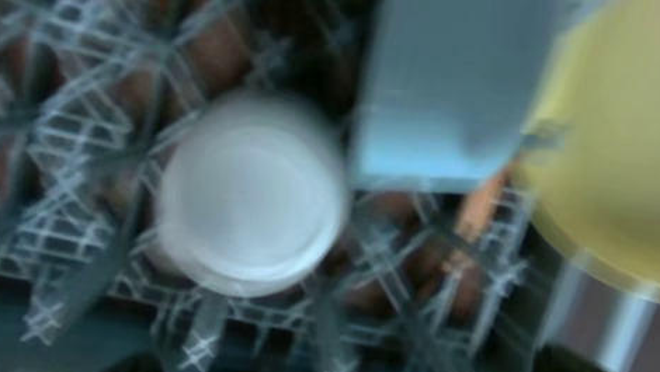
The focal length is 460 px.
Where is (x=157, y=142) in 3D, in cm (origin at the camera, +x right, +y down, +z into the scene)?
(-8.3, -2.1, 22.4)

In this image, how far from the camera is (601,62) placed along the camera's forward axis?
8.10 inches

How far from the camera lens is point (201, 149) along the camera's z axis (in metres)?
0.136

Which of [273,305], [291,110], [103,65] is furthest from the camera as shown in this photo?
[273,305]

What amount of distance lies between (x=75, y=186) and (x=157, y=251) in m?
0.050

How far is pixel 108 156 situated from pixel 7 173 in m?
0.048

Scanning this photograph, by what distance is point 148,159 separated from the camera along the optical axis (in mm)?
224

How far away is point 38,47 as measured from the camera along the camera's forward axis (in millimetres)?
211

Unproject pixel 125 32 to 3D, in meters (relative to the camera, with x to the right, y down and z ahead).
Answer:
(-0.094, -0.070, 0.216)

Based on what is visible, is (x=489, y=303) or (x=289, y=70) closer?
(x=289, y=70)

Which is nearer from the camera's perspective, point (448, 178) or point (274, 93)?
point (448, 178)

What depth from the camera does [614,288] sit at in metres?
0.182

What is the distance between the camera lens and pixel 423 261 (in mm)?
256

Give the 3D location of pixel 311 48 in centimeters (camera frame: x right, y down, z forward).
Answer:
(-0.9, -6.7, 22.8)

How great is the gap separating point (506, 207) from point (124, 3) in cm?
21.9

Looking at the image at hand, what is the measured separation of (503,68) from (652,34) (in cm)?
11.3

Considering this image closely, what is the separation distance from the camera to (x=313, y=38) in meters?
0.227

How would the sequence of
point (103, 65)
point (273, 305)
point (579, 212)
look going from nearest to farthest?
point (579, 212), point (103, 65), point (273, 305)

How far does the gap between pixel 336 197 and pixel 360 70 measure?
0.106m

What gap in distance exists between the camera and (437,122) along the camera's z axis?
0.431ft

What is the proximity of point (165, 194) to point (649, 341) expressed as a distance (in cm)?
31.9

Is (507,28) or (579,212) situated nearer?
(507,28)

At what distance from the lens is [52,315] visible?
6.57 inches
